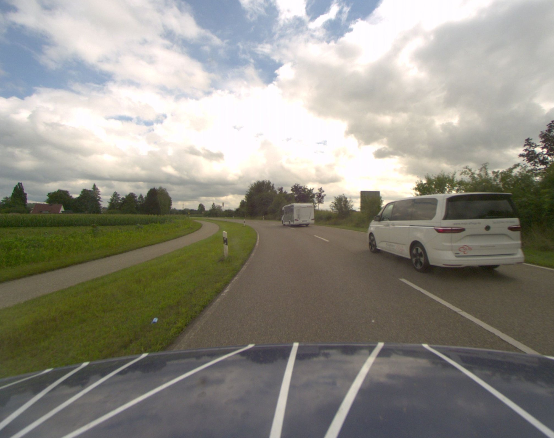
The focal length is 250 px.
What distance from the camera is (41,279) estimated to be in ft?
28.1

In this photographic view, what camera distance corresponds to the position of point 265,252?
11.3 m

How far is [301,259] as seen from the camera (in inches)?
363

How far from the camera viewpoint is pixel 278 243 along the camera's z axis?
14.3 m

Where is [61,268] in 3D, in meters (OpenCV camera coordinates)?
(-7.44, 1.73, 9.43)

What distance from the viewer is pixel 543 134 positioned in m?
14.3

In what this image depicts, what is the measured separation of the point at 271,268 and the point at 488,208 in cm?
568

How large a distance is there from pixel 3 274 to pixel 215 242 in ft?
29.2

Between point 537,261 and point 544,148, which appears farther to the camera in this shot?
point 544,148

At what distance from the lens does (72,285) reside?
726 centimetres

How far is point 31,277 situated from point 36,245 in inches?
167

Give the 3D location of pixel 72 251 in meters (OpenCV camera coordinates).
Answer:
(-9.07, 1.45, 12.09)

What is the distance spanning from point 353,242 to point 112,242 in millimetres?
13477

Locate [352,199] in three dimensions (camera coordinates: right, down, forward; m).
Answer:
(10.00, -2.49, 31.79)

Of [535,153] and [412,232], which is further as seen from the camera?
[535,153]

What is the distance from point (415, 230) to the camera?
592 centimetres

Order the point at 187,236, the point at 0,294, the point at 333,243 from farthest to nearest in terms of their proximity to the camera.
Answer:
the point at 187,236 > the point at 333,243 > the point at 0,294

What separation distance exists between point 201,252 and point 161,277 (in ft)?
14.8

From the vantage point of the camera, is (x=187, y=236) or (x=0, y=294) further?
(x=187, y=236)

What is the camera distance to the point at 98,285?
6.91 metres

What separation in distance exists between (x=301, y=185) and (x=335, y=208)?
39.1 m

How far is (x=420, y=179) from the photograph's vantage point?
52.9 feet

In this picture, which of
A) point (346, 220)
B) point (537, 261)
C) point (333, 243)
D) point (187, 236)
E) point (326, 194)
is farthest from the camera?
point (326, 194)
